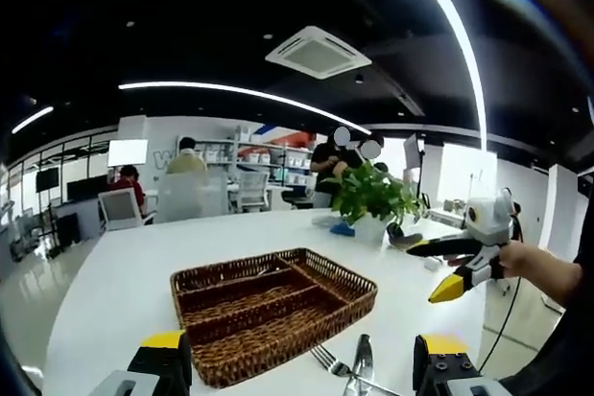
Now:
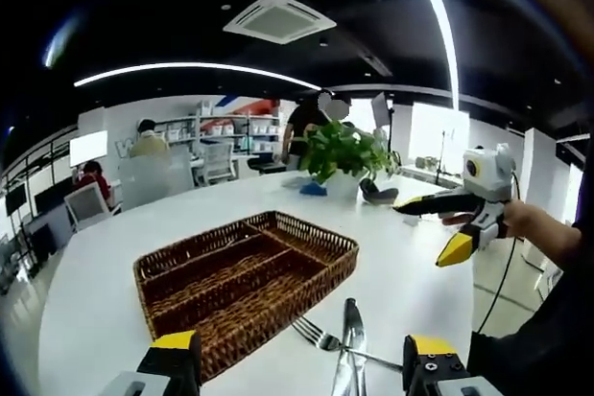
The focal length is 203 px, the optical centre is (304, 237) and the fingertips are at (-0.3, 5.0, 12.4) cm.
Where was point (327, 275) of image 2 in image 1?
[347, 312]
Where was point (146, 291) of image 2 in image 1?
[181, 302]
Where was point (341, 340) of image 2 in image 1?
[351, 369]
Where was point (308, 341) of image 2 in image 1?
[322, 366]
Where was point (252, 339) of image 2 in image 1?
[274, 358]
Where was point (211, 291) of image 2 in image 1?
[243, 312]
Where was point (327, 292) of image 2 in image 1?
[345, 327]
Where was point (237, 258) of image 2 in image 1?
[267, 287]
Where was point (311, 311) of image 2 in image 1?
[329, 341]
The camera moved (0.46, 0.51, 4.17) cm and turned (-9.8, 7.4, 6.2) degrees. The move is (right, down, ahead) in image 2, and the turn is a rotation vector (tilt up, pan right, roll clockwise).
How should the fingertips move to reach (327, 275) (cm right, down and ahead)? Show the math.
Match in image 1: (347, 312)
Lens distortion: small
With the camera's turn undone = (347, 312) rotated by (9.8, -7.4, -6.2) degrees = (324, 270)
Shift in y = 270 - 275 = -5 px, too small to triangulate
Depth ≈ 29.2 cm
Right of the camera ≈ 3.4 cm
Down from the camera ≈ 5.6 cm
From the fingertips = (right, down, depth) - fingertips = (3.4, 5.6, 29.2) - (-0.3, 5.0, 12.4) = (3.7, 0.6, 16.8) cm
Between the fingers? no
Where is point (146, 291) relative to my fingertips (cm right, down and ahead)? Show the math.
Match in image 1: (181, 302)
Lens distortion: too large to triangulate
Depth ≈ 23.4 cm
Right of the camera ≈ -24.5 cm
Down from the camera ≈ 8.2 cm
From the fingertips = (right, down, depth) - fingertips = (-24.5, 8.2, 23.4) - (-0.3, 5.0, 12.4) = (-24.2, 3.2, 11.0) cm
Between the fingers? no
